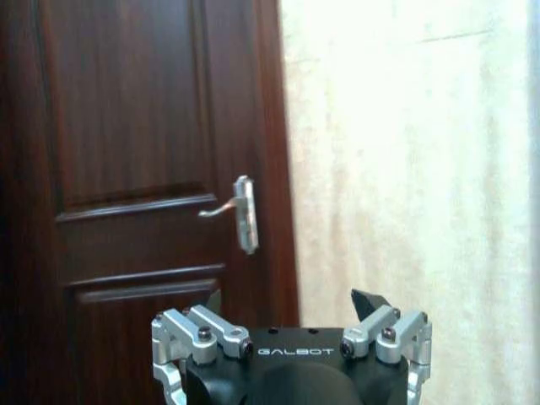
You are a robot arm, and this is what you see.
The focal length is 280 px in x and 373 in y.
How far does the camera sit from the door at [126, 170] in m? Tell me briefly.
0.710 metres from the camera.

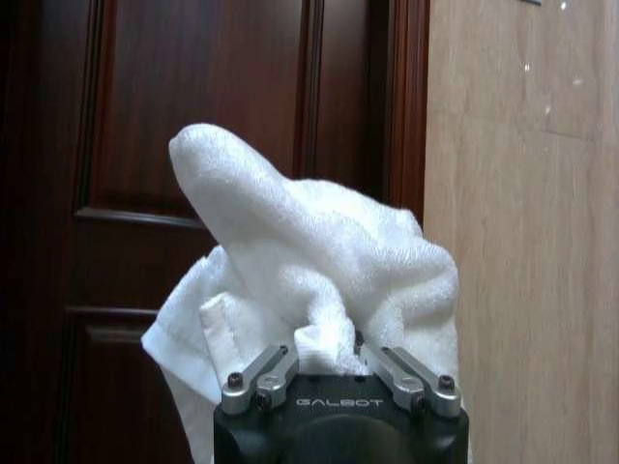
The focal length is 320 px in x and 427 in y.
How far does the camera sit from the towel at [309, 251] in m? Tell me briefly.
0.197 metres from the camera.

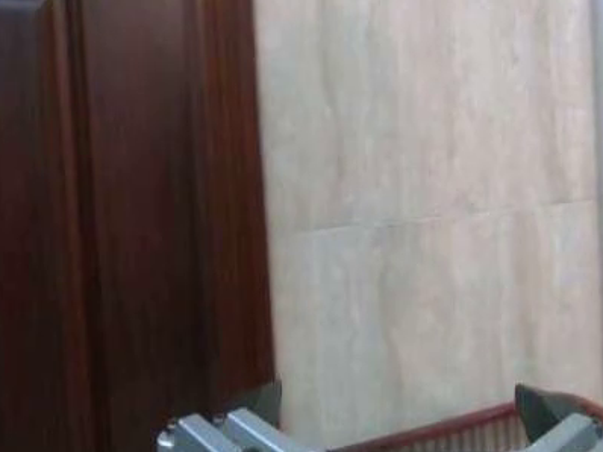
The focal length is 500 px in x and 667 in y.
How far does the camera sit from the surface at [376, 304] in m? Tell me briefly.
0.607 metres from the camera.

